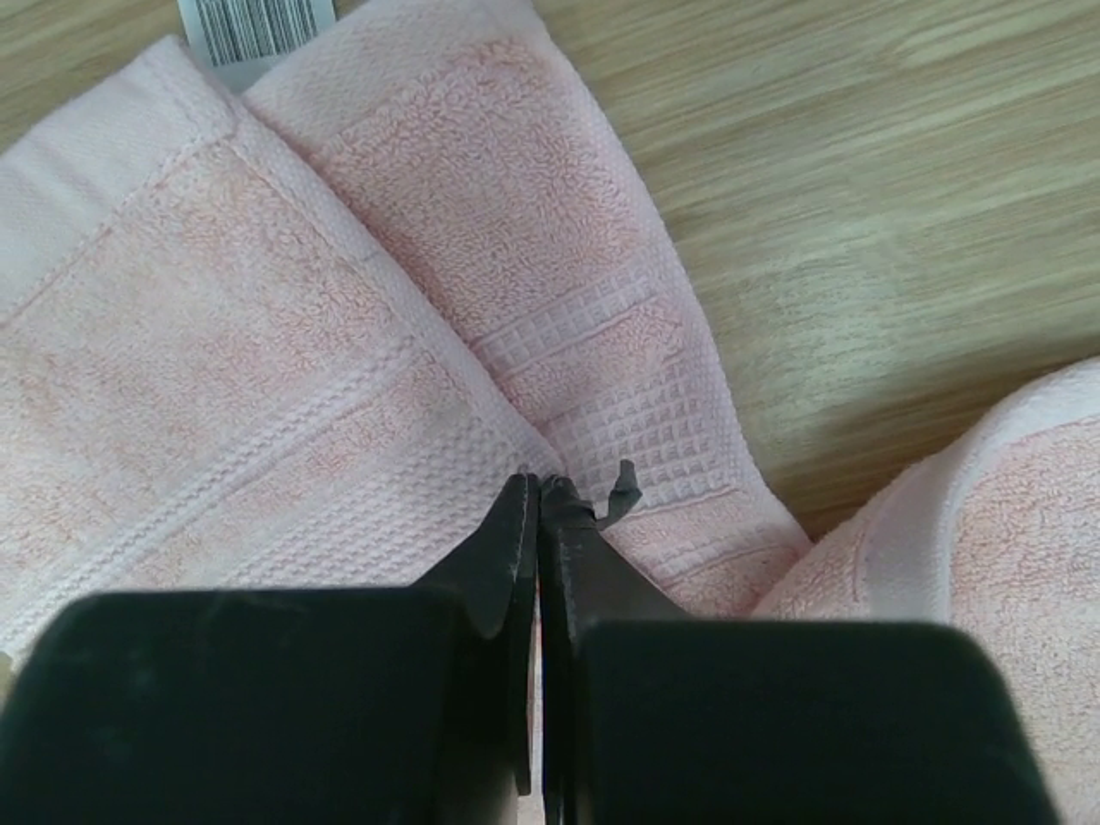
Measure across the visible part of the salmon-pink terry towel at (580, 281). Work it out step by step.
Physical size ≈ 4.5 cm
Opposite edges: (483, 362), (658, 217)
Size in the image = √((658 - 483)² + (362 - 217)²) = 227 px
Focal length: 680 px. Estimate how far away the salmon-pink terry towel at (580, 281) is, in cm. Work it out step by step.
Depth = focal length · physical size / size in the image = 680 · 4.5 / 227 = 13.5 cm
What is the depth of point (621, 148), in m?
0.12
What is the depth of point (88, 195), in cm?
13.0
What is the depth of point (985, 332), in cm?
13.1
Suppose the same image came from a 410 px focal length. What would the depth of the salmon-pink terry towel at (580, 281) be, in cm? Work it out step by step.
Depth = focal length · physical size / size in the image = 410 · 4.5 / 227 = 8.1 cm
